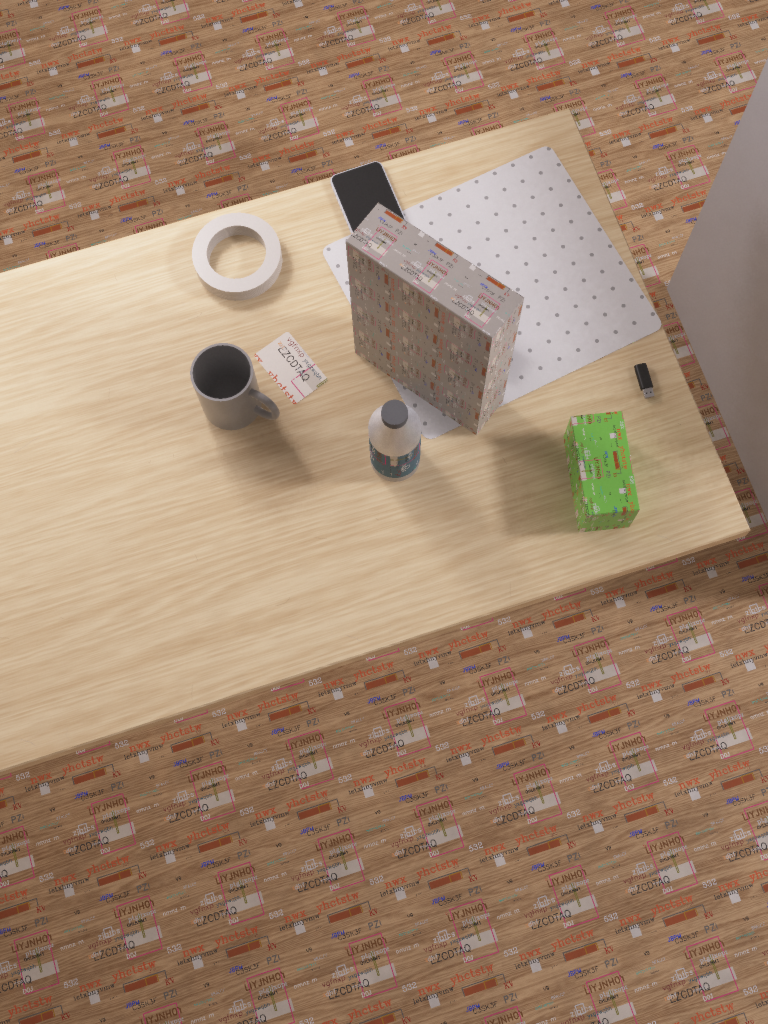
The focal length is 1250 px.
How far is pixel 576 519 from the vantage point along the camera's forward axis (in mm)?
1504

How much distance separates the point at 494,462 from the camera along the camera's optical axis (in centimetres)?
152.8

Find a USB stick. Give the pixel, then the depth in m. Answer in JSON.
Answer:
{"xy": [644, 380], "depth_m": 1.546}

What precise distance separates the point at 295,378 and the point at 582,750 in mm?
934

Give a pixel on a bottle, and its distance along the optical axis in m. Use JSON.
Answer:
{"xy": [394, 441], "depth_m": 1.410}

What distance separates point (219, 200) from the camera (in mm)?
2466

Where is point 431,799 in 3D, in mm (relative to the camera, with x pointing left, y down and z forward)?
(-81, 489, 2122)

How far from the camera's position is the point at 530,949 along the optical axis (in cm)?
204.9

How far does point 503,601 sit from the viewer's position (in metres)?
1.477

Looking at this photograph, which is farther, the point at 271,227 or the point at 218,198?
the point at 218,198

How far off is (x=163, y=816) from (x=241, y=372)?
91.9 centimetres

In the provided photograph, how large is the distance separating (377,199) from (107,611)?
63.2 centimetres

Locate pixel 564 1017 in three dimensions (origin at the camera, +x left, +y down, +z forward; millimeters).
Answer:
(-292, 818, 2018)

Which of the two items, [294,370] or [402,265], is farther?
[294,370]

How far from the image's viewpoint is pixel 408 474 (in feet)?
4.954

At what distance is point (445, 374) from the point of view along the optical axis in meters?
1.434

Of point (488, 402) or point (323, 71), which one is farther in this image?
point (323, 71)

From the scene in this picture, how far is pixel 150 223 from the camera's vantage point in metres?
2.453

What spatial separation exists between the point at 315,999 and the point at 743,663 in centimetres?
92.2
